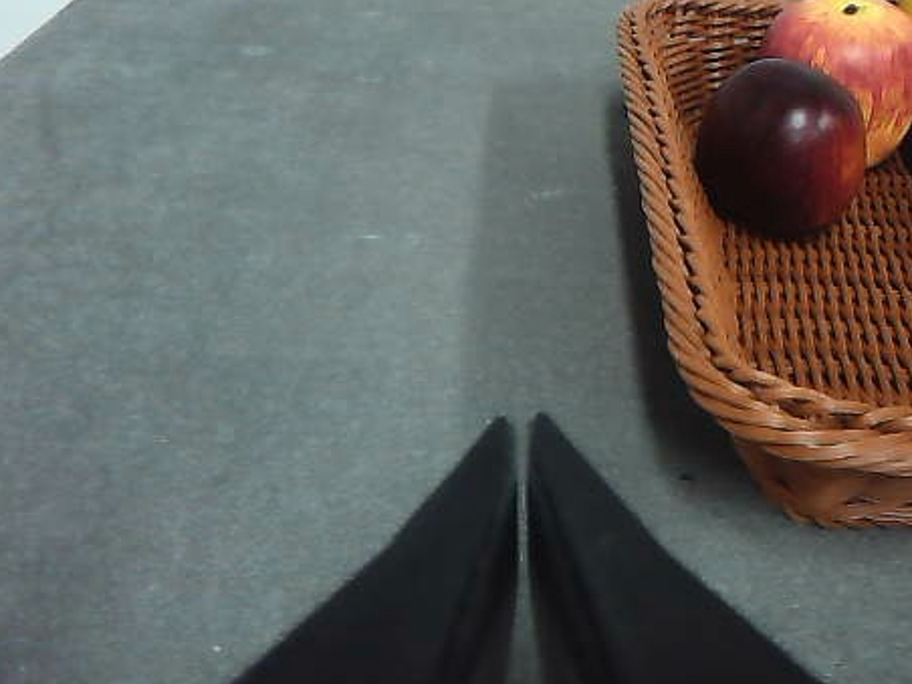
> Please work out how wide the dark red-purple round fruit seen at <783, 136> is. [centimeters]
6.2 centimeters
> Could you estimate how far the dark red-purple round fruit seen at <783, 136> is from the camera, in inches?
13.0 inches
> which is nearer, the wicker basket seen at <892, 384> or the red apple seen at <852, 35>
The wicker basket
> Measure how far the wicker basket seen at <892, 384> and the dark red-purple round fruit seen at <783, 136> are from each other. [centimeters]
9.4 centimeters
